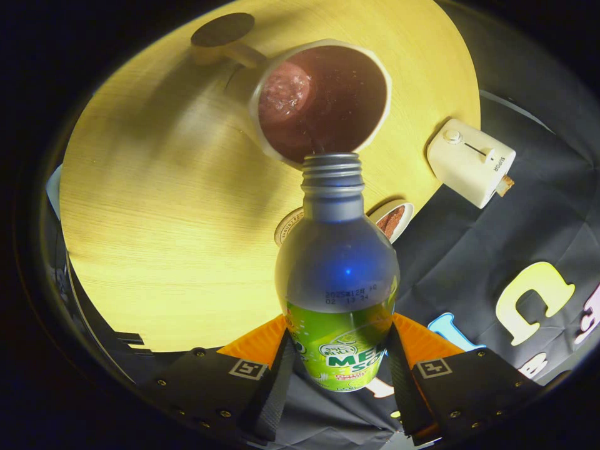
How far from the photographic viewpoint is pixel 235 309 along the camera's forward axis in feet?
1.552

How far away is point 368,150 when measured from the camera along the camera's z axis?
0.313 metres

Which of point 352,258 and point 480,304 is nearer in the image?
point 352,258

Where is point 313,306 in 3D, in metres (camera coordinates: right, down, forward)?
(0.005, 0.041, 0.084)

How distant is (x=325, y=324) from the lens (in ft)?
0.281

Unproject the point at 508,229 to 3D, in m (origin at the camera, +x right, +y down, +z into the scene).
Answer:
(0.668, 0.008, 0.405)

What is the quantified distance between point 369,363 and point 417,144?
45.2cm

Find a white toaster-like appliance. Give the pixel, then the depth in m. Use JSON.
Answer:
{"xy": [470, 161], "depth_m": 0.301}

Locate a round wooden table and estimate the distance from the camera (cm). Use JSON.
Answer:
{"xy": [174, 206], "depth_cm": 23.1}

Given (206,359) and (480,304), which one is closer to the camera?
(206,359)

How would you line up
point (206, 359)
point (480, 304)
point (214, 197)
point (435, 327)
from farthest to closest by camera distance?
point (435, 327) → point (480, 304) → point (214, 197) → point (206, 359)

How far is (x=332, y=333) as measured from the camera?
87 mm

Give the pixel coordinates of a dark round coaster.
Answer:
(222, 29)

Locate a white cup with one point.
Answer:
(320, 100)

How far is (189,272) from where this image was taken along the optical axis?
1.050 ft

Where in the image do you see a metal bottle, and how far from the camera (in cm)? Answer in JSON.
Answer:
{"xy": [336, 275], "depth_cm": 8.0}

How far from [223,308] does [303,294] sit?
0.458 m

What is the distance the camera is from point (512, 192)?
1.326ft

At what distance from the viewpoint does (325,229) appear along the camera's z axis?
8.7cm

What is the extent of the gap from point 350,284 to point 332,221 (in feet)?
0.105

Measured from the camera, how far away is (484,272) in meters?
0.442

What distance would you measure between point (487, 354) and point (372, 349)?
69 mm
